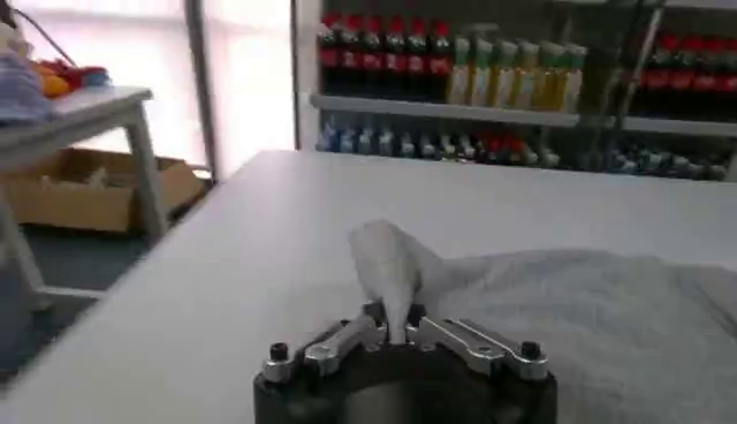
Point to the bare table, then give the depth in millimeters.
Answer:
[232,265], 311 millimeters

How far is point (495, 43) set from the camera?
1.236m

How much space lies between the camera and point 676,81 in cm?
118.9

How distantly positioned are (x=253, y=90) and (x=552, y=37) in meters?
1.376

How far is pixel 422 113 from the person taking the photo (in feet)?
4.120

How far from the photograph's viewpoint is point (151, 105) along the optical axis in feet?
6.623

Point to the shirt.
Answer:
(600, 323)

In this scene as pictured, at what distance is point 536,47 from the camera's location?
1.188 metres

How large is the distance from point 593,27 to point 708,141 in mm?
668

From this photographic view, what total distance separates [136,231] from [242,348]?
1903 mm

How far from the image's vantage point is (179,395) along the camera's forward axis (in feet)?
0.671

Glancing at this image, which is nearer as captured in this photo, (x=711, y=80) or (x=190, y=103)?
(x=711, y=80)

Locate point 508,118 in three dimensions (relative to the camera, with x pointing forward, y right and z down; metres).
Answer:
(1.243, 0.455, -0.324)

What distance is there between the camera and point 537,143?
144.9cm

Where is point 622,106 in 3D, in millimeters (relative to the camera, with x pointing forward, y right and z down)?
(1090, 731, -319)

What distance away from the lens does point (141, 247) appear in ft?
5.698

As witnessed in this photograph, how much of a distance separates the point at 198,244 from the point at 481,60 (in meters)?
1.132

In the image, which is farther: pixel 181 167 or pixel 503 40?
pixel 181 167
